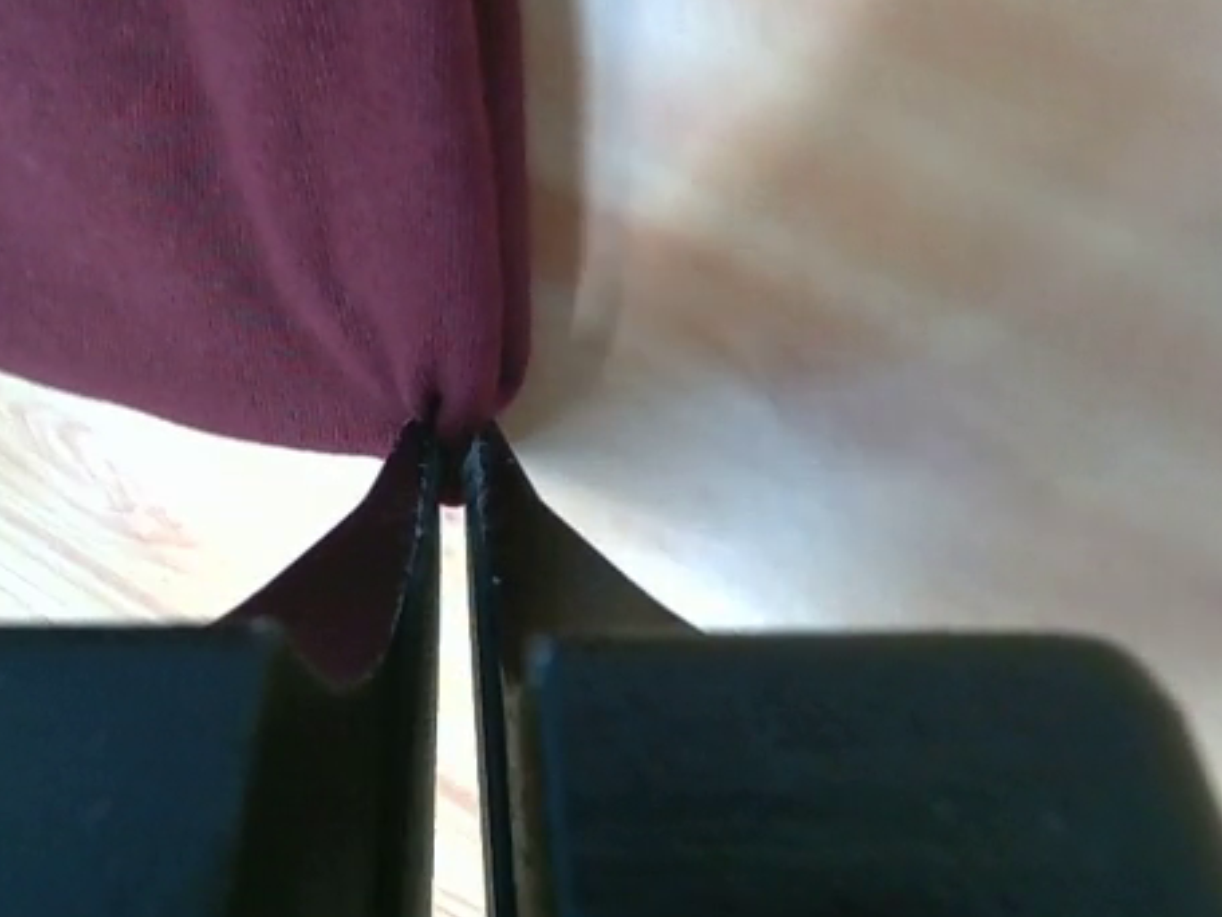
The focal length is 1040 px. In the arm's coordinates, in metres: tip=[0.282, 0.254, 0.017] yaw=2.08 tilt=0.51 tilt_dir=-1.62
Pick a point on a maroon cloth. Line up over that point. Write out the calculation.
Maroon cloth: pixel (68, 17)
Spot straight below the gripper: (470, 432)
Offset right in the picture ≈ -0.057 m
Offset up in the picture ≈ 0.055 m
Picture right, in the arm's axes = (cos(yaw), sin(yaw)) = (cos(2.08), sin(2.08)) = (-0.487, 0.873)
Picture up, in the arm's axes = (-sin(yaw), cos(yaw)) = (-0.873, -0.487)
Move = offset right * picture right + offset up * picture up = -0.057 * (-0.487, 0.873) + 0.055 * (-0.873, -0.487) = (-0.020, -0.077) m
New position = tip + move = (0.282, 0.254) + (-0.020, -0.077) = (0.262, 0.177) m
Distance to move = sqrt((-0.020)^2 + (-0.077)^2) = 0.080 m
Lined up to begin with (within 0.02 m)? 0.080 >= 0.02, so no
